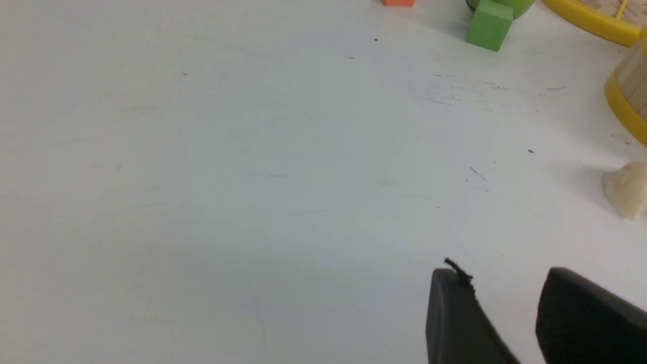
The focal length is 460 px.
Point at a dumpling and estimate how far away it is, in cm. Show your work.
Pixel: (627, 189)
Edge pixels: (624, 165), (624, 218)
Size in the image = 218 - 165 = 53 px
True size: about 3.8 cm
Depth = focal length * true size / size in the image = 460 * 3.8 / 53 = 33.0 cm
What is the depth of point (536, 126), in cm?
37.7
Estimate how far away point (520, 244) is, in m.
0.279
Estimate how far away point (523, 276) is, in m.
0.261
